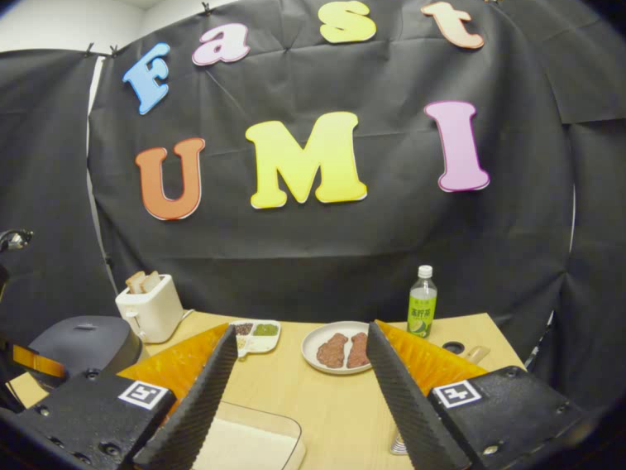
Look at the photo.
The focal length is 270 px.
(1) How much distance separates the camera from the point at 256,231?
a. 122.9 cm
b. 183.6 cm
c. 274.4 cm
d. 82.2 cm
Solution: d
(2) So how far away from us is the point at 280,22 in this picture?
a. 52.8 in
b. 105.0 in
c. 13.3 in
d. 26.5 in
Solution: d
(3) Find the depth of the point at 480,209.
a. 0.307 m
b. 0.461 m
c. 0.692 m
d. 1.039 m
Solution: c
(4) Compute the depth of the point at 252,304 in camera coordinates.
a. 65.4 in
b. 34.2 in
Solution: b
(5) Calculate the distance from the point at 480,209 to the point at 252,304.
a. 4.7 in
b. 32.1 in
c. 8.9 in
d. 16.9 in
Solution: b
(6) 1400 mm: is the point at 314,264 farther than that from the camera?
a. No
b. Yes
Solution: a
